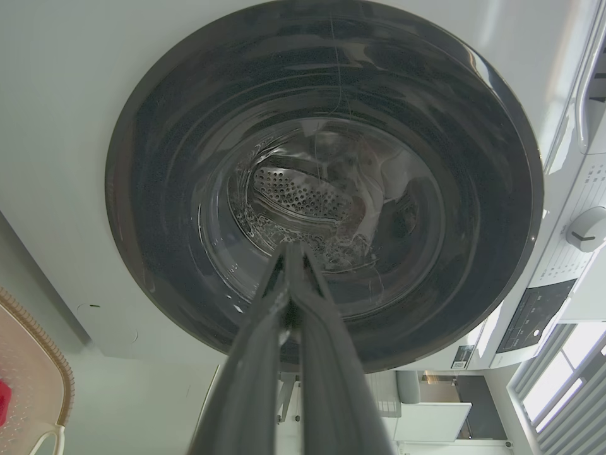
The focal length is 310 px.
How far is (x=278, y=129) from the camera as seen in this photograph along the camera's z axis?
0.327 meters

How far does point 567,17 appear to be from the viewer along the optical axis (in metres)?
0.278

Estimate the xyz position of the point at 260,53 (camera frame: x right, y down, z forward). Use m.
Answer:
(-0.037, -0.152, 0.273)

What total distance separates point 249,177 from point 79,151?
0.202 meters

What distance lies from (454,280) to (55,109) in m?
0.506

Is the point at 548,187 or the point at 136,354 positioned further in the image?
the point at 136,354

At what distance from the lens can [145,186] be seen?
0.334 m

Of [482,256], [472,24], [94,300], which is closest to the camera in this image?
[472,24]

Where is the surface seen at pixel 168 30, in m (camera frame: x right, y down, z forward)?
(-0.125, -0.185, 0.287)

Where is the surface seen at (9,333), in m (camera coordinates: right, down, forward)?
(-0.339, 0.123, 0.325)

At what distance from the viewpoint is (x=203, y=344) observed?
20.57 inches

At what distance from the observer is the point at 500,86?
28.0cm

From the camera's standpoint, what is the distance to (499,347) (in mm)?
535

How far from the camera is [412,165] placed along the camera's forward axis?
0.348 metres

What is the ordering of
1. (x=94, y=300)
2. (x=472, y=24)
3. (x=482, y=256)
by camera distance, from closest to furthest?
(x=472, y=24) → (x=482, y=256) → (x=94, y=300)

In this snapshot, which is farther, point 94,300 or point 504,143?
point 94,300

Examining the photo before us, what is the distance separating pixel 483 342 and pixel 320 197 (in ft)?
1.235

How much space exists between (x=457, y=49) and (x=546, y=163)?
0.600 ft

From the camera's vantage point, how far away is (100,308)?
49.6 cm

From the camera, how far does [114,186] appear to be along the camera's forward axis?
1.074 feet

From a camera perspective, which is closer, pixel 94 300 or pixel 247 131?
pixel 247 131

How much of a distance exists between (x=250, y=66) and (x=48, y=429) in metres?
0.522

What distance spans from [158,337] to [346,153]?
1.455ft
